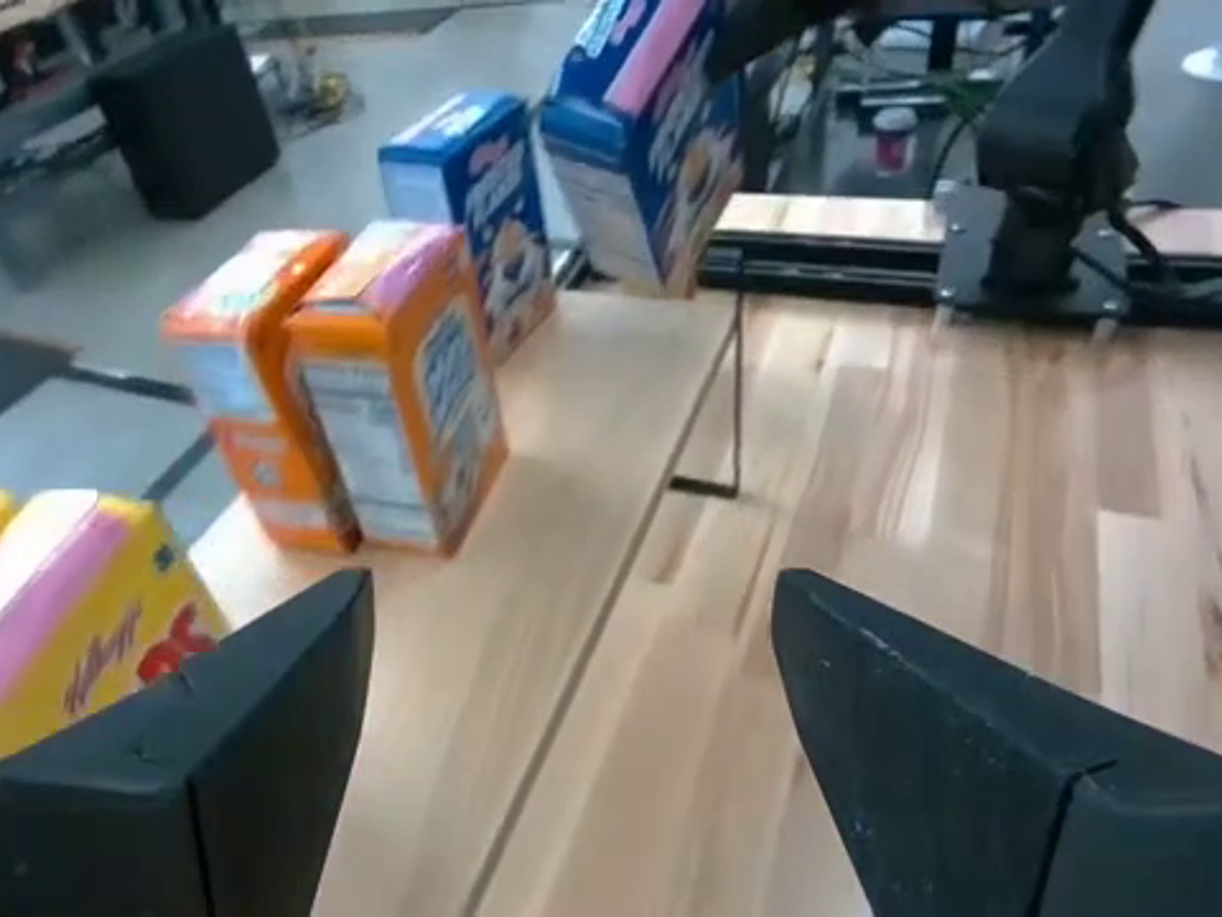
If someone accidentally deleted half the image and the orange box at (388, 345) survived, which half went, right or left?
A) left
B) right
B
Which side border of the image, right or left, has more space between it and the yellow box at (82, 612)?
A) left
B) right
B
